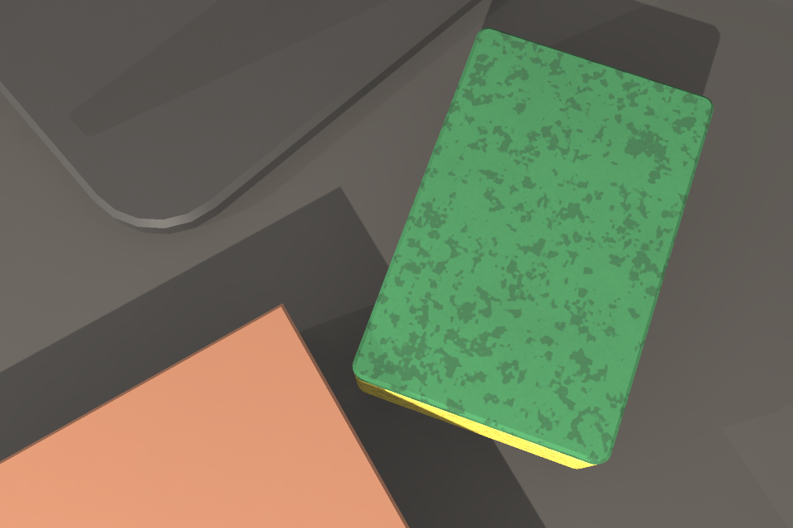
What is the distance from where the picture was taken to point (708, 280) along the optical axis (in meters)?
0.275

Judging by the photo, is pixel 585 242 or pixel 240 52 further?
pixel 240 52

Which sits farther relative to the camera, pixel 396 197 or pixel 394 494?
pixel 396 197

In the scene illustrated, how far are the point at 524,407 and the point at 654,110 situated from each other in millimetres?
90

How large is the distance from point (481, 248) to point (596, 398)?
4.9 cm

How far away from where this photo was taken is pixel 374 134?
0.288 metres

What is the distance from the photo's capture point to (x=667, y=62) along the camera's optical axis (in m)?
0.294

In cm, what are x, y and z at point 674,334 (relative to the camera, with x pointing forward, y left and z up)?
(27.1, -8.2, -2.1)

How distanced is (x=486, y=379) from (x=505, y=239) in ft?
0.123

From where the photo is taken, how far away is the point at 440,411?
242 millimetres

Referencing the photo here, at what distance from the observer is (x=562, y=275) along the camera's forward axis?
243 mm

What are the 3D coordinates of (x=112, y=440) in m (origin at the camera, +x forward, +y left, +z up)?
(0.225, 0.069, -0.043)

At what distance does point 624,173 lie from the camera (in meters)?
0.250

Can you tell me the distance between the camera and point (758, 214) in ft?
0.920

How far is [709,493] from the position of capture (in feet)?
0.850

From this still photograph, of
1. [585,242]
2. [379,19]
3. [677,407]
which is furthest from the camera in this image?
[379,19]

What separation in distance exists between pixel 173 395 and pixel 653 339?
0.452 feet
